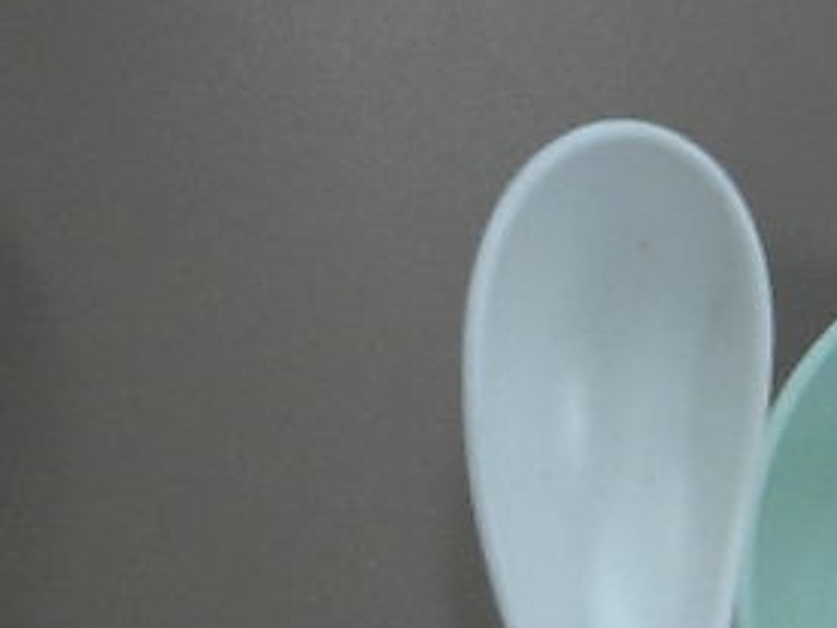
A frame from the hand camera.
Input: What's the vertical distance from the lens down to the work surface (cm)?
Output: 27.4
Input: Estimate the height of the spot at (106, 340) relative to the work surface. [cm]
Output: 0.0
